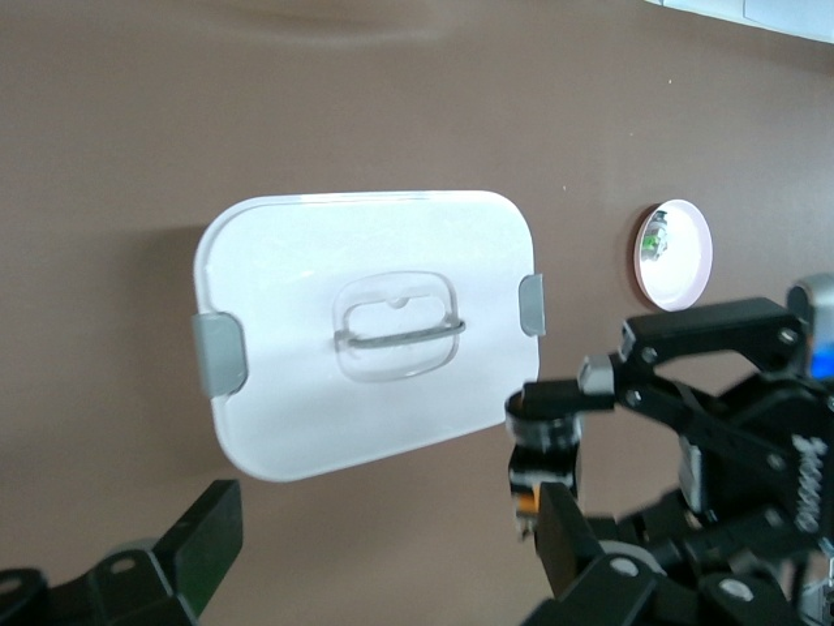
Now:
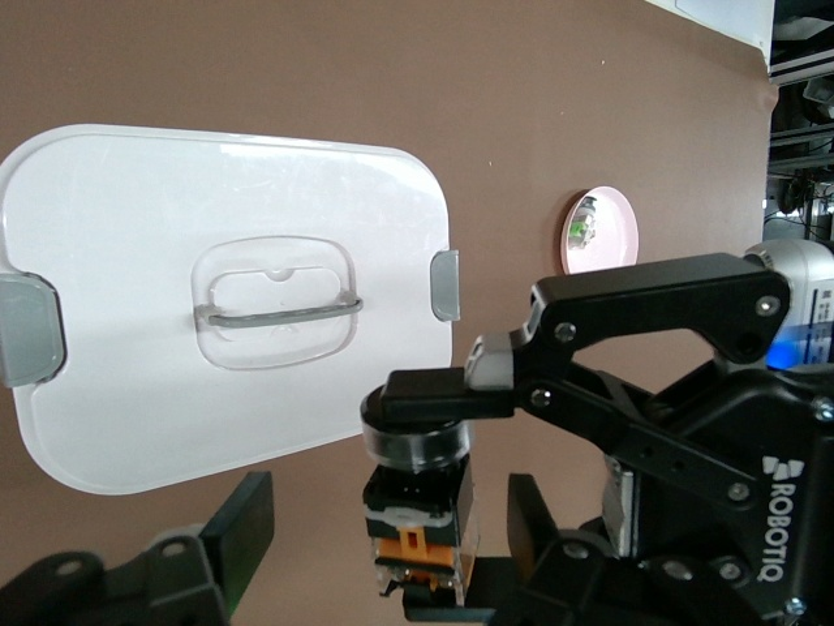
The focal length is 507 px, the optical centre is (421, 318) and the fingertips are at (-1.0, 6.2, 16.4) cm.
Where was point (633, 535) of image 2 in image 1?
[702, 493]
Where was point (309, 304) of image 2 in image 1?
[421, 326]
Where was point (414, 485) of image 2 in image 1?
[544, 461]
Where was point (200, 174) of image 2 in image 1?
[336, 227]
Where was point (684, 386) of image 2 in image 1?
[736, 391]
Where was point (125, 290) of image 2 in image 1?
[286, 321]
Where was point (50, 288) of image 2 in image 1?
[237, 323]
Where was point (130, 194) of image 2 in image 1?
[289, 248]
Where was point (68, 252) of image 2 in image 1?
[248, 295]
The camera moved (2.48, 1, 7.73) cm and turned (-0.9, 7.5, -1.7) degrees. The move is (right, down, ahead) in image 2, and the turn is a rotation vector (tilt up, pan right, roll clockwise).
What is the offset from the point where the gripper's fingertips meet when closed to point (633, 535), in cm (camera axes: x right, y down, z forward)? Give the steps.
Match in image 1: (702, 493)
Lens distortion: small
With the camera's turn undone = (702, 493) rotated by (0.9, -7.5, 1.7) degrees = (615, 481)
Disparity in y = 481 − 535 = -54 px
Pixels from centre = 481 − 318 = 163 px
Depth = (focal length × move down − pixels from centre × move ahead) / disparity = (507 × 1 − 163 × 7.73) / (-54) = (507 − 1259.99) / (-54) = -752.99 / (-54) = 13.9 cm
Right of the camera = (x − centre x) × depth / focal length = (633 − 421) × 13.9 / 507 = 5.8 cm
Down from the camera = (y − centre y) × depth / focal length = (535 − 318) × 13.9 / 507 = 5.9 cm
From the fingertips = (right, down, depth) − fingertips = (5.8, 5.9, 13.9) − (-1.0, 6.2, 16.4) = (6.8, -0.3, -2.5) cm
Is that point where the fingertips would close? no
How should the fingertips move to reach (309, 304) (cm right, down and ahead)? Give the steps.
Match in image 1: (421, 326)
Lens distortion: small
With the camera's turn undone = (421, 326) rotated by (0.9, -7.5, 1.7) degrees = (354, 317)
Disparity in x = 354 − 309 = 45 px
Pixels from centre = 354 − 421 = -67 px
Depth = (focal length × move right − pixels from centre × move ahead) / disparity = (507 × 2.48 − (-67) × 7.73) / 45 = (1257.36 − (-517.91)) / 45 = 1775.27 / 45 = 39.5 cm
Right of the camera = (x − centre x) × depth / focal length = (309 − 421) × 39.5 / 507 = -8.7 cm
Down from the camera = (y − centre y) × depth / focal length = (304 − 318) × 39.5 / 507 = -1.1 cm
From the fingertips = (right, down, depth) − fingertips = (-8.7, -1.1, 39.5) − (-1.0, 6.2, 16.4) = (-7.7, -7.3, 23.1) cm
Is that point where the fingertips would close? no
